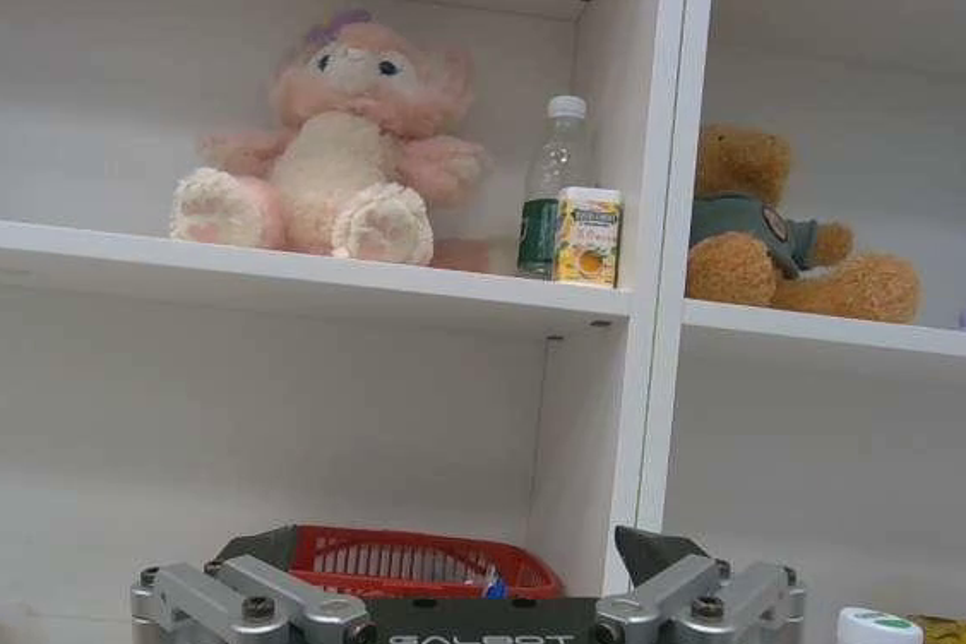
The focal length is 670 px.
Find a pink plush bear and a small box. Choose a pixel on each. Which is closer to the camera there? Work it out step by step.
Pink plush bear: pixel (336, 184), depth ≈ 54.9 cm
Small box: pixel (591, 213), depth ≈ 49.8 cm
Compare the depths: 49.8 < 54.9
Closer: small box
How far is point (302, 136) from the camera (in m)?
0.580
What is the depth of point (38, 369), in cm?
67.0
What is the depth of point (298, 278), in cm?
45.2
